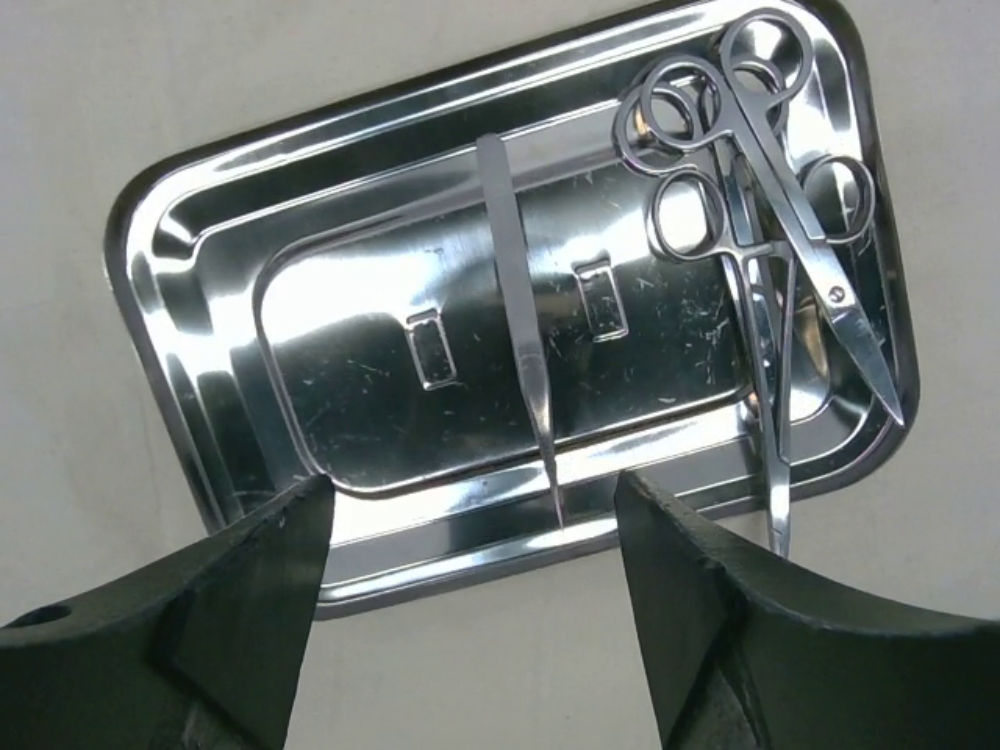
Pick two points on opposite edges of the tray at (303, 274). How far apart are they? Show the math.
Actual size ≈ 16.7 cm
Edge pixels: (419, 79), (546, 561)
Size in the image = sqrt((546 - 419)^2 + (561 - 79)^2) = 498 px
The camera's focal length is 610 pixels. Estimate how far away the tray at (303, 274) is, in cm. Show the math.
Depth = focal length * actual size / size in the image = 610 * 16.7 / 498 = 20.5 cm
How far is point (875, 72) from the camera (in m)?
0.190
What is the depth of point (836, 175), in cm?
19.0
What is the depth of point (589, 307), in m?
0.204
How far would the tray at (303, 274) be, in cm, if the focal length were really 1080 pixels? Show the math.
Depth = focal length * actual size / size in the image = 1080 * 16.7 / 498 = 36.2 cm
